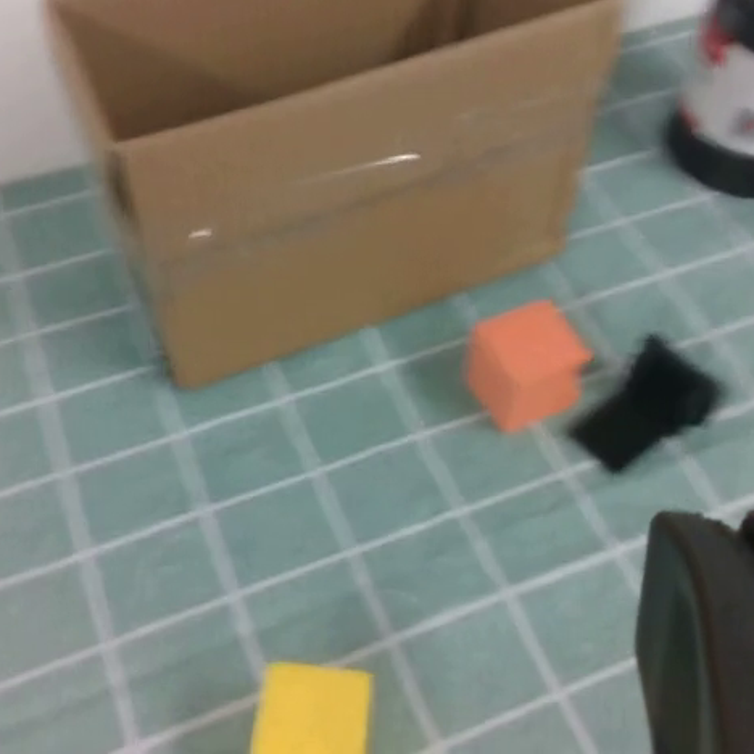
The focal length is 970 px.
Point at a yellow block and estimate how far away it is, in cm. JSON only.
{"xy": [311, 711], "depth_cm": 31.3}
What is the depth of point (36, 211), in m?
0.512
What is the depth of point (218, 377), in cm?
43.6
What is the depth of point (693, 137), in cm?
49.1
